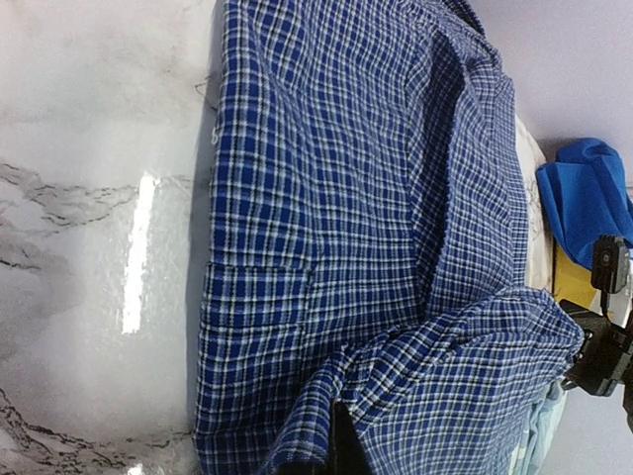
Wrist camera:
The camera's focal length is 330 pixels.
Q1. Let me know the depth of the spot at (453, 435).
1. 897 mm 2. 132 mm 3. 250 mm 4. 473 mm
A1. 2

Q2. Please verify whether the lens is less than 40 mm from the spot at (127, 426).
1. No 2. Yes
A2. 1

Q3. How far into the scene is the spot at (204, 270), counting from the camera?
1. 104 mm 2. 184 mm
A3. 1

Q4. Estimate the true distance between the spot at (298, 234) and the spot at (586, 97).
1. 1480 mm 2. 426 mm 3. 229 mm 4. 794 mm
A4. 2

Q5. Relative to the camera, is the spot at (586, 97) nearer than the spot at (45, 117)?
1. Yes 2. No
A5. 2

Q6. what is distance of the spot at (298, 234) to the camera
1. 31 mm 2. 47 mm 3. 73 mm 4. 111 mm
A6. 4

Q7. depth from camera for the spot at (71, 377)
1. 74 mm 2. 120 mm
A7. 1

